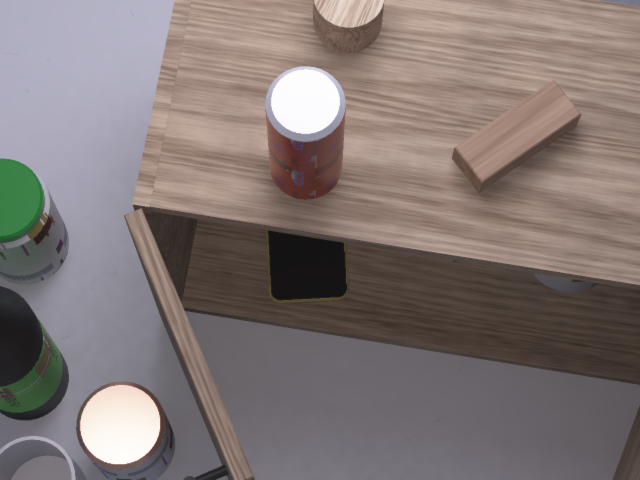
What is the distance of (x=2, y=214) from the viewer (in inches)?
54.74

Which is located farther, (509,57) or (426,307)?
(426,307)

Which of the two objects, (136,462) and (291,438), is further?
(291,438)

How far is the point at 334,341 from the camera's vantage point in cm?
150.8

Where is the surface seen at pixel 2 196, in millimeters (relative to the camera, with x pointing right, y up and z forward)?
(-266, 36, 1395)

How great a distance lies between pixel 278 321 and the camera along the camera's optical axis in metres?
1.500

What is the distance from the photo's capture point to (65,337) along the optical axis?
150.8cm

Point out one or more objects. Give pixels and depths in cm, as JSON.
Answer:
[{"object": "block", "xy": [516, 136], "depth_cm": 120.2}]

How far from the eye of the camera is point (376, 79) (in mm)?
1243

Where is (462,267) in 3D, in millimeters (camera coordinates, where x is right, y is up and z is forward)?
(130, -25, 1515)

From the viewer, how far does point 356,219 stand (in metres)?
1.212

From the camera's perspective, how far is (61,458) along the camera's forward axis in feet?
4.831

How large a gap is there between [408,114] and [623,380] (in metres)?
0.396

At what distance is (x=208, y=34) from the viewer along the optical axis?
1252 mm

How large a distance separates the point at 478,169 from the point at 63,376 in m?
0.467

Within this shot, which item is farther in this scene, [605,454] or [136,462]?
[605,454]

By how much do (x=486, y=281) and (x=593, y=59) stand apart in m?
0.320
